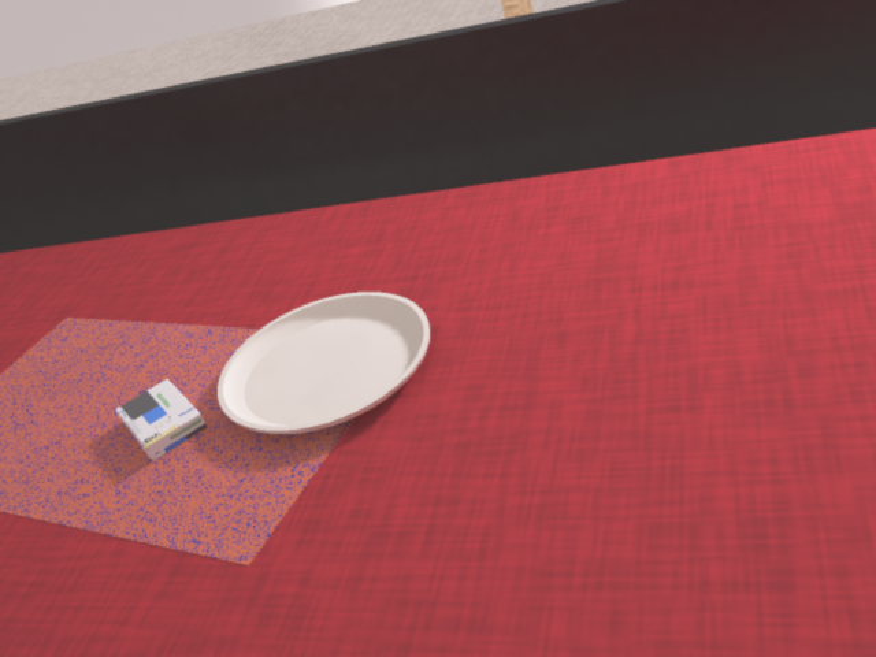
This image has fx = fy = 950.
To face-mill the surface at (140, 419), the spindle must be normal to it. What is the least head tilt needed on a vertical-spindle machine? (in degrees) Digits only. 0
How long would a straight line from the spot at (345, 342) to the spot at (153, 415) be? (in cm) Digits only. 16.9
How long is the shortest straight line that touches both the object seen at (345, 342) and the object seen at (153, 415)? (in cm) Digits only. 1.7
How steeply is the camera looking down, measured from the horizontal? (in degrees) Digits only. 33
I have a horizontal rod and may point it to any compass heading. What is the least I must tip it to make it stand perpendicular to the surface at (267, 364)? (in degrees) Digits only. 90
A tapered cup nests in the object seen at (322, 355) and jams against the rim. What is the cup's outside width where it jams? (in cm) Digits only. 17.4
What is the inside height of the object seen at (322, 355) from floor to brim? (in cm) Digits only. 1.2
